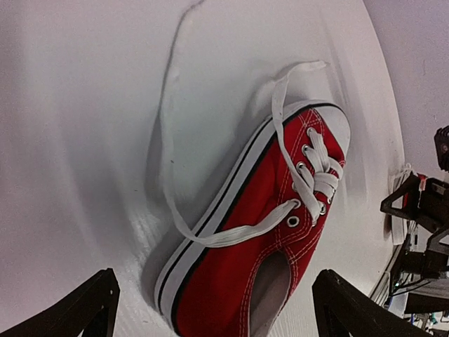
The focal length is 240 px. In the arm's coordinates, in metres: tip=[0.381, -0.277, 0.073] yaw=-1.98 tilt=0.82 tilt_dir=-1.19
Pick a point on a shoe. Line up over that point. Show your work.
Shoe: at (226, 283)
Where the gripper would land: (158, 251)
Gap right in the picture ≈ 0.025 m
Gap up in the picture ≈ -0.014 m
Picture right, in the arm's axes = (cos(yaw), sin(yaw)) = (cos(-1.98), sin(-1.98)) = (-0.398, -0.917)
Picture up, in the arm's axes = (-sin(yaw), cos(yaw)) = (0.917, -0.398)
Move = gap right × picture right + gap up × picture up = 0.025 × (-0.398, -0.917) + (-0.014) × (0.917, -0.398) = (-0.023, -0.017) m
Goal = tip + move = (0.381, -0.277) + (-0.023, -0.017) = (0.358, -0.294) m
Distance to move = √((-0.023)² + (-0.017)²) = 0.029 m
Lined up before moving (within 0.02 m)? 0.029 ≥ 0.02, so no
